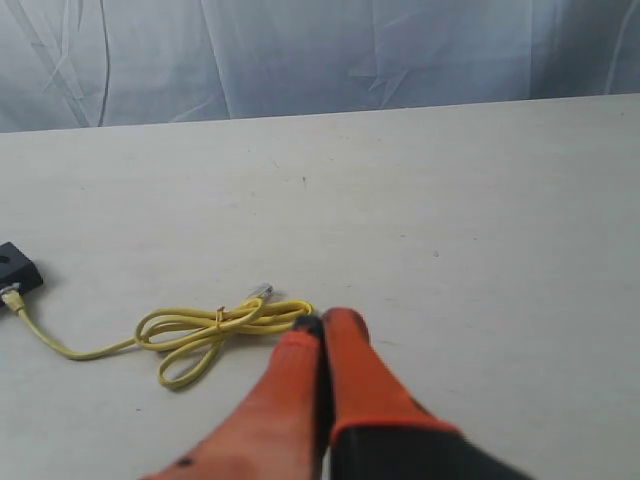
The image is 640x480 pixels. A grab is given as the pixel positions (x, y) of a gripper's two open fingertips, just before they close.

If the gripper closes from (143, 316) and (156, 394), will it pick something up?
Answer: No

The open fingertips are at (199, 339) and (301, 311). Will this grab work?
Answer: No

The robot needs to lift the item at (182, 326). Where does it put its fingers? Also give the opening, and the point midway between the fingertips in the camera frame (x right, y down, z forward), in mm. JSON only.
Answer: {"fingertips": [[193, 371], [235, 301]], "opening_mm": 66, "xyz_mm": [-73, 81, 351]}

